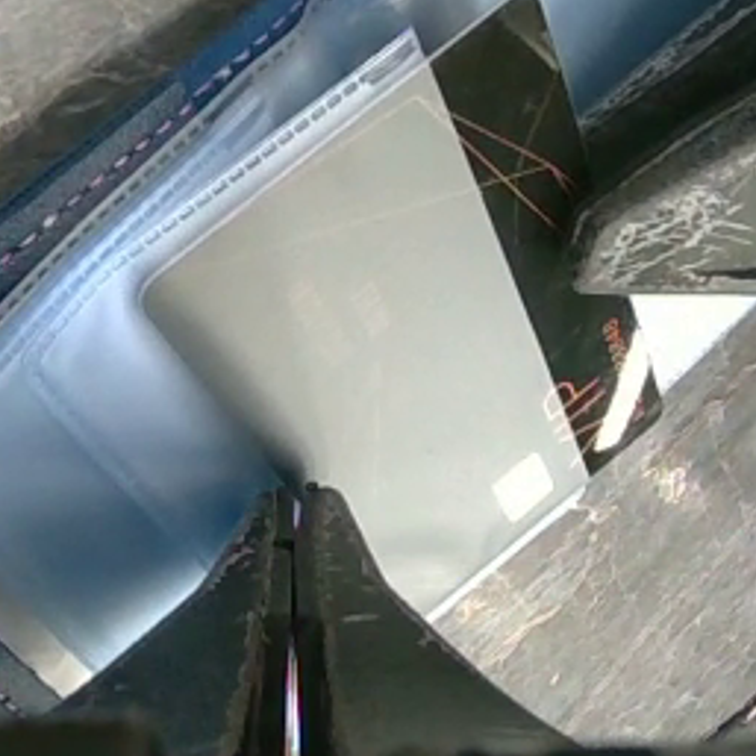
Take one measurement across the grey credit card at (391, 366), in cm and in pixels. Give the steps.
True size ≈ 3.9 cm
Endpoints: (271, 460), (513, 273)
Size in pixels = √((513 − 271)² + (460 − 273)²) = 306 px
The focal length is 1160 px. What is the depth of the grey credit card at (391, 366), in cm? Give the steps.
Depth = focal length × true size ÷ size in pixels = 1160 × 3.9 ÷ 306 = 14.8 cm
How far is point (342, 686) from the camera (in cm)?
8.4
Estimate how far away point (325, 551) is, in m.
0.12
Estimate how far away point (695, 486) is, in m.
0.24
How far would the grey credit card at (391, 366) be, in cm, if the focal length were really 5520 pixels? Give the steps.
Depth = focal length × true size ÷ size in pixels = 5520 × 3.9 ÷ 306 = 70.4 cm
